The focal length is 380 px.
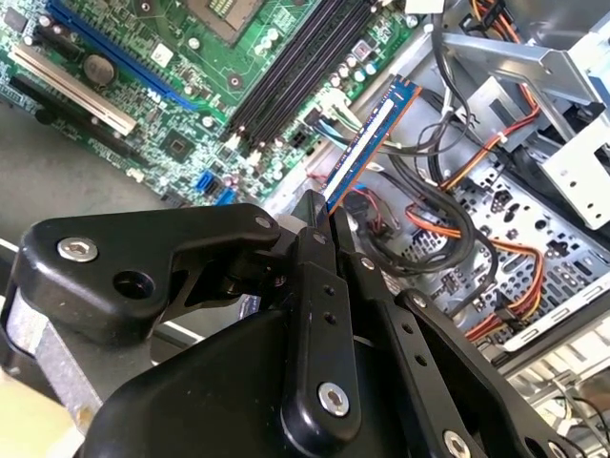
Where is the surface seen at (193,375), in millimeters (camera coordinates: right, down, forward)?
(-18, 24, 61)

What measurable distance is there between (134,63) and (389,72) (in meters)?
0.196

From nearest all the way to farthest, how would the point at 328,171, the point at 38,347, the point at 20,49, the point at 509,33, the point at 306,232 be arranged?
the point at 38,347, the point at 306,232, the point at 20,49, the point at 509,33, the point at 328,171

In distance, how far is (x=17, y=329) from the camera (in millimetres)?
71

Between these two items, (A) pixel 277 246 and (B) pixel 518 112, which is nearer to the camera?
(A) pixel 277 246

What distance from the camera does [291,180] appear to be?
351 millimetres

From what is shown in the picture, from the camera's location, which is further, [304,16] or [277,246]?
[304,16]

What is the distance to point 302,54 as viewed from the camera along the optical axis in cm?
28.1

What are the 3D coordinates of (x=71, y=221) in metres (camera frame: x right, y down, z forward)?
(-0.047, -0.001, 0.075)

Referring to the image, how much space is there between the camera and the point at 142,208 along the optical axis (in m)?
0.311

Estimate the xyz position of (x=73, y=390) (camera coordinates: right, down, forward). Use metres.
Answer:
(-0.038, 0.027, 0.062)

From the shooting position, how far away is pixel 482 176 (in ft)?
1.174

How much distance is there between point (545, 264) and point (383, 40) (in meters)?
0.204

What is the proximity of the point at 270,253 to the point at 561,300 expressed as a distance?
0.737 feet

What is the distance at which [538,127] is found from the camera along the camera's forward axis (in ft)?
0.947

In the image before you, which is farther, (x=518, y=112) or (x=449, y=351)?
(x=518, y=112)

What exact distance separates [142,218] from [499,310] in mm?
237

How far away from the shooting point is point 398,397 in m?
0.073

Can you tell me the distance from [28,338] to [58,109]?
277mm

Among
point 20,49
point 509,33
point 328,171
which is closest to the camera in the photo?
point 20,49

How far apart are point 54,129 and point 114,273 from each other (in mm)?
298

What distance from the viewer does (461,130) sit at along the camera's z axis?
32.9 cm

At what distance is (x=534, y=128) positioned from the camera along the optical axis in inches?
11.32
